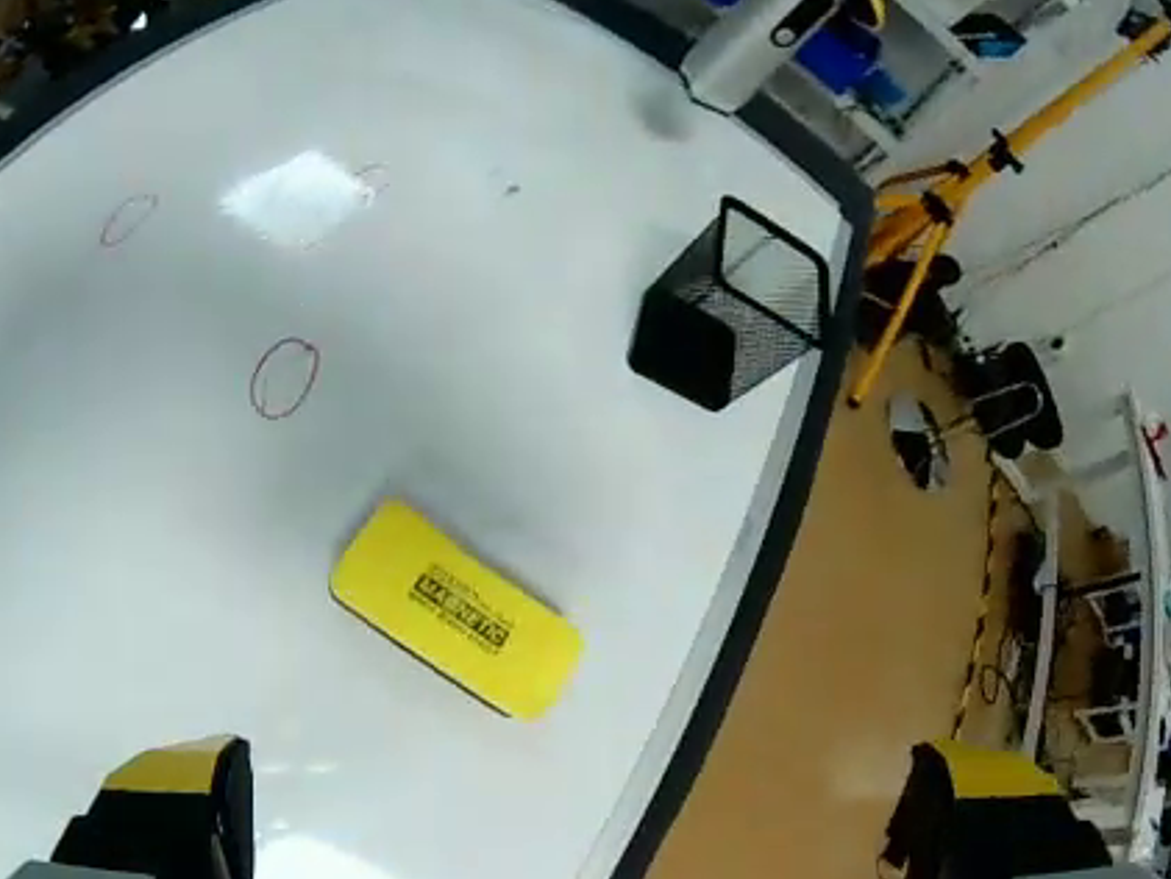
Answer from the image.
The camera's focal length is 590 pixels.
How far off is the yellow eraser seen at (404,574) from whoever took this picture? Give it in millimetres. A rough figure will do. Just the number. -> 235
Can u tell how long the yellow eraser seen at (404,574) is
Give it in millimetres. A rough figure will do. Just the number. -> 110
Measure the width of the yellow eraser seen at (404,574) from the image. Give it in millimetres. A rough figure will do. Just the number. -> 49
